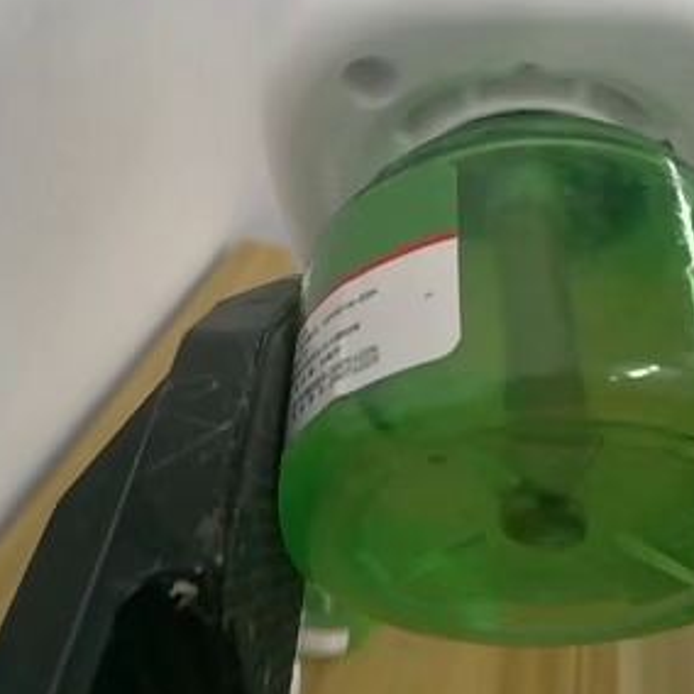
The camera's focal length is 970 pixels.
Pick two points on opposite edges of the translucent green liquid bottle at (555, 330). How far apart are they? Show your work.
Real size ≈ 4.6 cm
Opposite edges: (555, 116), (555, 643)
Apparent size = 643 − 116 = 527 px
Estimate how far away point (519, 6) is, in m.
0.081
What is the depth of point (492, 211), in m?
0.071
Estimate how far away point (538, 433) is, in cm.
6.4
